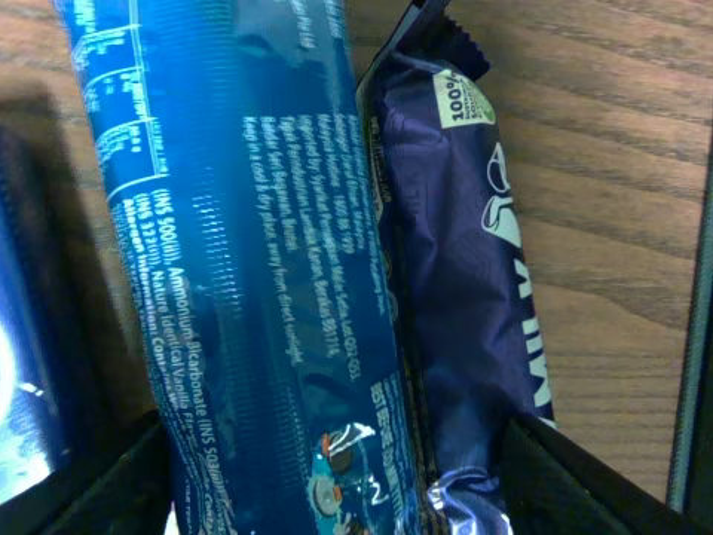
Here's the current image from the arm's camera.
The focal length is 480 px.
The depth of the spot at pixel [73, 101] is 4.0 inches.
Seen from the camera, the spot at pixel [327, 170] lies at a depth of 3.0 inches.
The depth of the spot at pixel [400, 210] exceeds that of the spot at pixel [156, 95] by 0.8 inches.
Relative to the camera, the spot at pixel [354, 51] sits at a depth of 4.4 inches.
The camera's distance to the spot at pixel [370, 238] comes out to 3.2 inches.
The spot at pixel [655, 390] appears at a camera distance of 5.1 inches.
